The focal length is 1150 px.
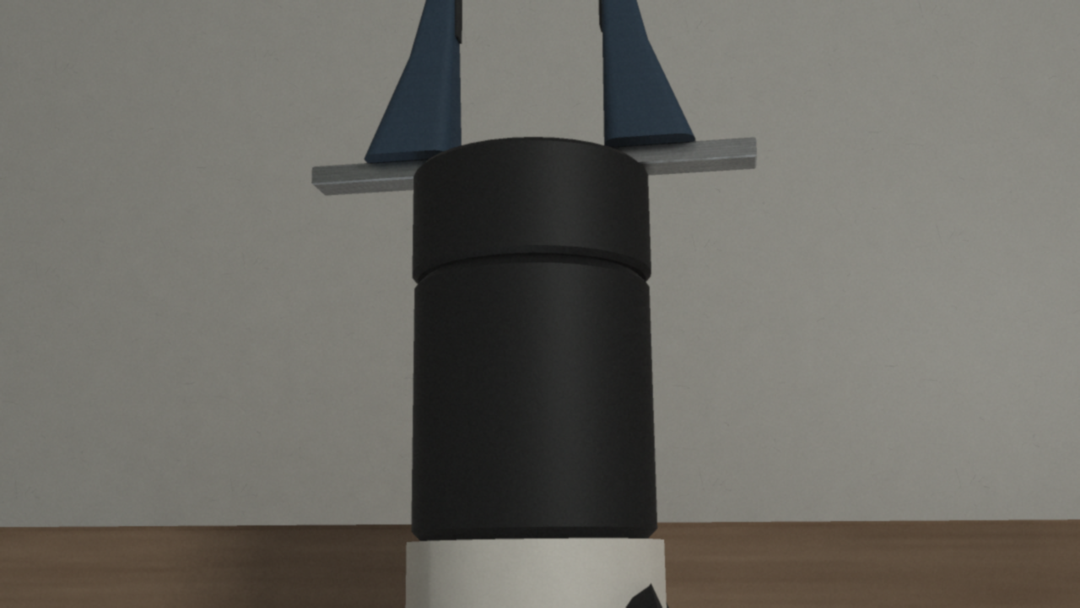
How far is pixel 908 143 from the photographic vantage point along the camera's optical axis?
3.880 ft

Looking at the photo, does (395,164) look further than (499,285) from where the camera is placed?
Yes

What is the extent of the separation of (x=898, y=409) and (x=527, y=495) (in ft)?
2.985

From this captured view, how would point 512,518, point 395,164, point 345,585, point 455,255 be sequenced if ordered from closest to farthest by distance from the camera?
point 512,518, point 455,255, point 395,164, point 345,585

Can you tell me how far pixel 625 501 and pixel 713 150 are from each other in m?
0.105

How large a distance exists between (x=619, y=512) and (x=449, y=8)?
16.5 centimetres

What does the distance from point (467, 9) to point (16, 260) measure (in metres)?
0.583

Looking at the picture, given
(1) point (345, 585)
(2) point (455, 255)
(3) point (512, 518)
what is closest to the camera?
(3) point (512, 518)

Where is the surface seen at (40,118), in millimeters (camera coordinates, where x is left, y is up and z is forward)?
(580, 215, 1336)

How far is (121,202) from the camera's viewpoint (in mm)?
1298

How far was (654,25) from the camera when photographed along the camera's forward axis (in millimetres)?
1251

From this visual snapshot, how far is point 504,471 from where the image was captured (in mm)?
294

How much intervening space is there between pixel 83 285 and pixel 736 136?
2.419 feet

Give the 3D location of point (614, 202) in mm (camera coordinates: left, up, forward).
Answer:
(-21, 28, 318)

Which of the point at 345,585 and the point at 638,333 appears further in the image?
the point at 345,585

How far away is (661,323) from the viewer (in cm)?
118.0

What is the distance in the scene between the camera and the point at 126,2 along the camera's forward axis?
4.435 feet

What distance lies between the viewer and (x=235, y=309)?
1250 mm

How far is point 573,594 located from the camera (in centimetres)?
28.7

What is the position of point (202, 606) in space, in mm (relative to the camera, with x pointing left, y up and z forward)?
(136, -122, 463)

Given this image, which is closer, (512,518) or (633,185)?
(512,518)

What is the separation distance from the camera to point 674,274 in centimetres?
118.9
